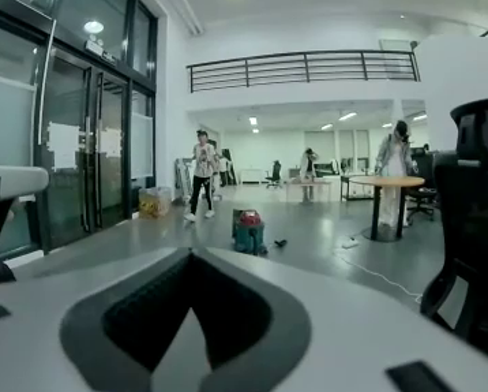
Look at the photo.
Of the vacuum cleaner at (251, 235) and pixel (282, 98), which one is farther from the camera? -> pixel (282, 98)
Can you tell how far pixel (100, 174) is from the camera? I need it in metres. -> ~2.529 metres
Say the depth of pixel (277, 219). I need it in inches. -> ~152.6 inches
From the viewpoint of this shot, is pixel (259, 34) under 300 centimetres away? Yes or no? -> no
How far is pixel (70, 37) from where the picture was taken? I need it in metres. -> ~1.479 metres
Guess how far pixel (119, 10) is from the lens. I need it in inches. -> ~92.0 inches
